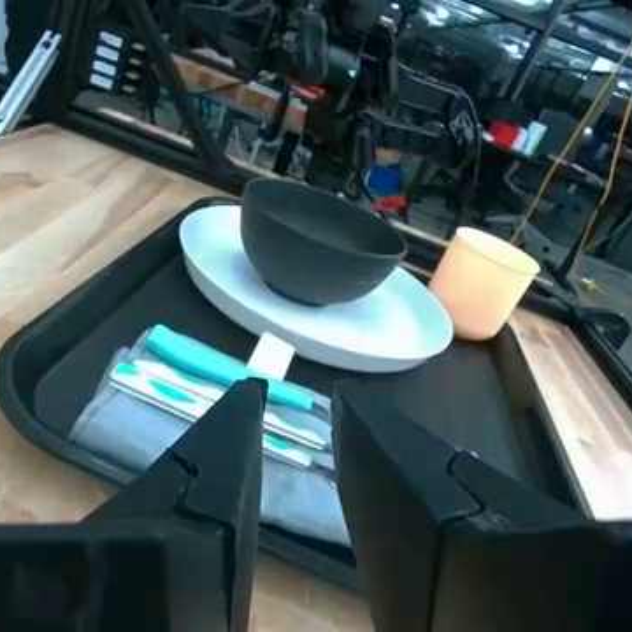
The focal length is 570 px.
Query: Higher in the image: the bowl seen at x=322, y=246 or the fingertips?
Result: The bowl seen at x=322, y=246.
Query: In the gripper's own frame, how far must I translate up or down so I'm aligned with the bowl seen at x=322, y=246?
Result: 4.8 cm down.
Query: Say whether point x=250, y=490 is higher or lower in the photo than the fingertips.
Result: Lower.
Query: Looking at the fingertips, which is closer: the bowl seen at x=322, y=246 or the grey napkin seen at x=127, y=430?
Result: The grey napkin.
